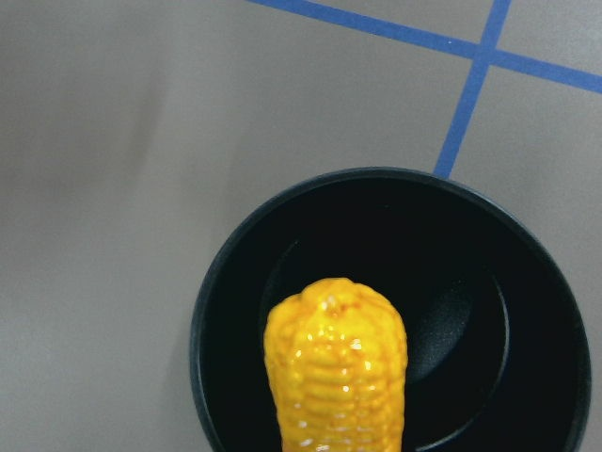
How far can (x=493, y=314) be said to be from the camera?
24.7cm

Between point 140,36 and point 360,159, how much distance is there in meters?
0.18

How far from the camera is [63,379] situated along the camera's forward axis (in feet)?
1.03

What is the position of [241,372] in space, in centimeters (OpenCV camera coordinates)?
(-3.3, 8.2, 24.2)

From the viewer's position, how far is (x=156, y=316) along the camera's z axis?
30.1cm

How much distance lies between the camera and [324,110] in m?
0.28

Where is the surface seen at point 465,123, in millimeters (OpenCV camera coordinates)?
(101, -62, 267)

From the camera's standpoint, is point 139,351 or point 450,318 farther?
point 139,351

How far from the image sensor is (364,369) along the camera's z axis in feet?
0.60

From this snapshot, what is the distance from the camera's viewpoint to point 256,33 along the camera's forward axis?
29.5 centimetres

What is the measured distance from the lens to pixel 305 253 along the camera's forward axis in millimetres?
270

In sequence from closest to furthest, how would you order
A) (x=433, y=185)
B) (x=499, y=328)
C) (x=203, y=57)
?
1. (x=433, y=185)
2. (x=499, y=328)
3. (x=203, y=57)

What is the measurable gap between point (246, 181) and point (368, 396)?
0.16m

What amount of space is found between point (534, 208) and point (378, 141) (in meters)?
0.10

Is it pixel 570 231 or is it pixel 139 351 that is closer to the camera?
pixel 570 231

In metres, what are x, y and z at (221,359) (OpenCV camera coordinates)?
(-0.042, 0.071, 0.230)

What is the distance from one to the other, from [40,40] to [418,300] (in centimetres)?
33.1

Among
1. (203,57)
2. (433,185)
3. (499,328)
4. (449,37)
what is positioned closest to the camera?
(433,185)

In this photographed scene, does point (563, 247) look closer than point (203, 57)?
Yes

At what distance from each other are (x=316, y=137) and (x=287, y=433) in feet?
0.58

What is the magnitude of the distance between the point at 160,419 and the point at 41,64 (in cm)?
27.4

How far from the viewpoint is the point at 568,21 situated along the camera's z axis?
0.846ft

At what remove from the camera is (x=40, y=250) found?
0.32 meters
